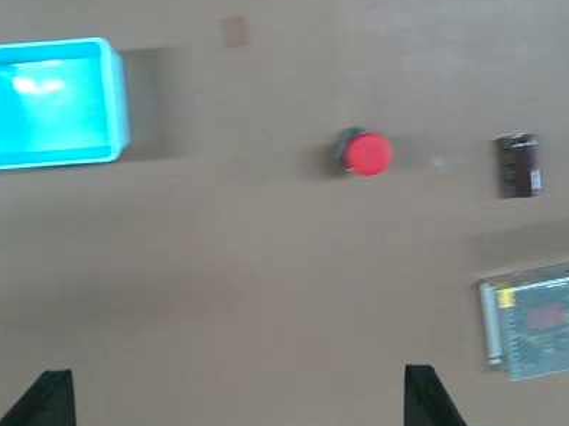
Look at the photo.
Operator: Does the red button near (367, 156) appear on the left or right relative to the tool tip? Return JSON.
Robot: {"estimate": "right"}
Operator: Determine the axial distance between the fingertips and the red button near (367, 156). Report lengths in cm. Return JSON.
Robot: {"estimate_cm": 34.1}
